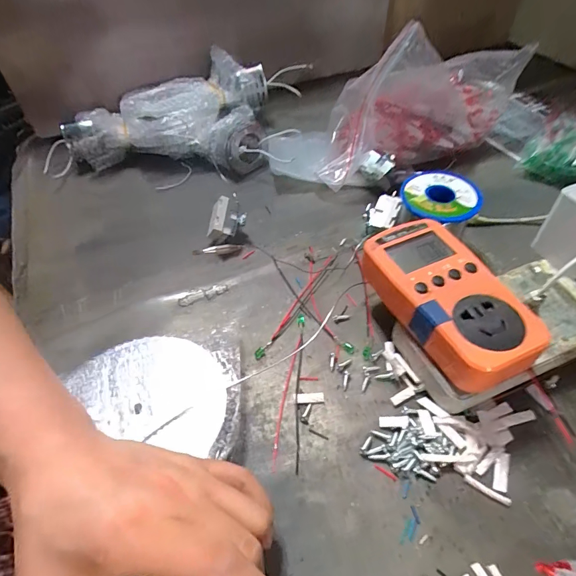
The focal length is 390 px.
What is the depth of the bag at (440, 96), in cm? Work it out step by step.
Edge pixels: (319, 177), (535, 44)
True span ≈ 28.1 cm
Span in the image = sqrt((535 - 319)^2 + (177 - 44)^2) = 254 px
Distance from the camera = focal length * true span / span in the image = 390 * 28.1 / 254 = 43.1 cm
